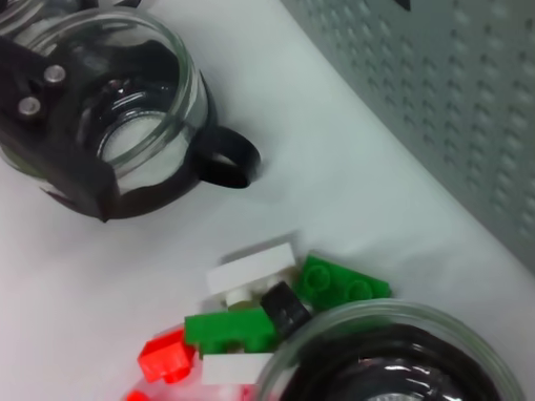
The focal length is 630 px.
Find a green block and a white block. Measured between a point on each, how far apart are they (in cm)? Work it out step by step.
Green block: at (222, 332), depth ≈ 21.5 cm
White block: at (241, 279), depth ≈ 22.2 cm
Gap in the image plane ≈ 1.7 cm
Depth gap = 22.2 - 21.5 = 0.7 cm
Straight-line distance = √(gap in the image plane² + depth gap²) = √(1.7² + 0.7²) = 1.8 cm
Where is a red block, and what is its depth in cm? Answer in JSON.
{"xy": [166, 358], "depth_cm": 21.4}
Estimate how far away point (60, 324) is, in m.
0.237
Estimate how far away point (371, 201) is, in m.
0.243
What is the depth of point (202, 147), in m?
0.234
